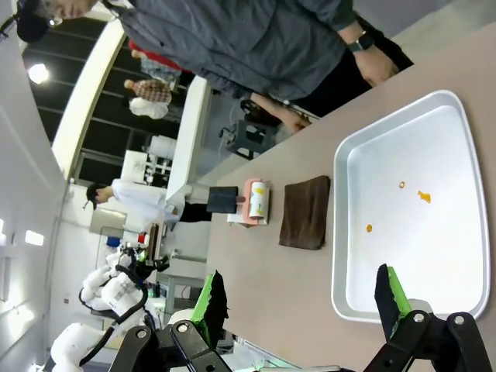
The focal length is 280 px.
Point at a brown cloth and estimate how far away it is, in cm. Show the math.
Location: (305, 198)
Opposite edges: (301, 248), (308, 180)
Apparent span = √((308 − 301)² + (248 − 180)²) = 68 px
True span ≈ 15.9 cm
Depth = focal length × true span / apparent span = 280 × 15.9 / 68 = 65.5 cm
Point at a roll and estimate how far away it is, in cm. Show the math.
Location: (259, 195)
Opposite edges: (257, 219), (260, 181)
Apparent span = √((260 − 257)² + (219 − 181)²) = 38 px
True span ≈ 10.6 cm
Depth = focal length × true span / apparent span = 280 × 10.6 / 38 = 78.1 cm
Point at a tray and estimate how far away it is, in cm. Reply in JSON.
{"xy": [419, 149], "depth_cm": 40.6}
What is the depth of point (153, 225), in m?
2.279
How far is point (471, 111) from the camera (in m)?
0.317
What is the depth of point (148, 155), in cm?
497.2
